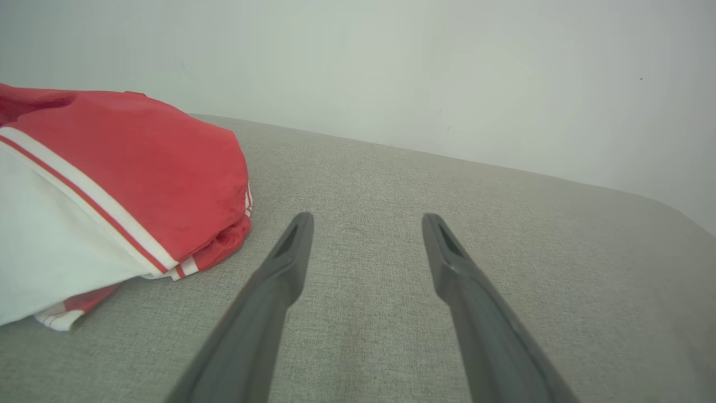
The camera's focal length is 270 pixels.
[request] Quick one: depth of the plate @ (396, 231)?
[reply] I can't see the plate here.
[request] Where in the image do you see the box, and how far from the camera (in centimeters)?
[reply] I don't see any box in this image.
